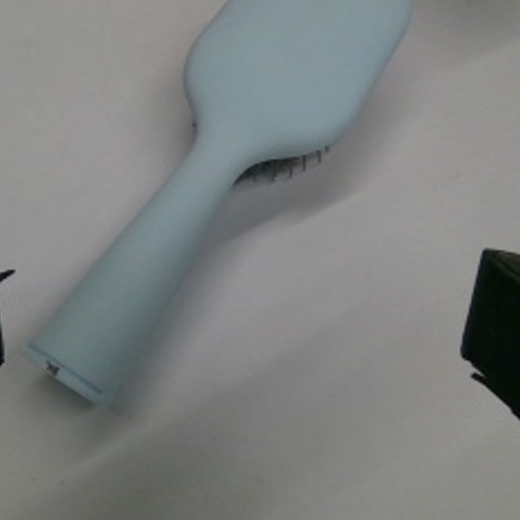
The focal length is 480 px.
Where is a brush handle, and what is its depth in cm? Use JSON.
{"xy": [89, 344], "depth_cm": 14.1}
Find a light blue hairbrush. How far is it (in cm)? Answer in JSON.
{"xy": [288, 58], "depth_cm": 18.5}
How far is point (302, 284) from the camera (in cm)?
18.5
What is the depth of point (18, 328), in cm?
17.1
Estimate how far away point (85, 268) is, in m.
0.183
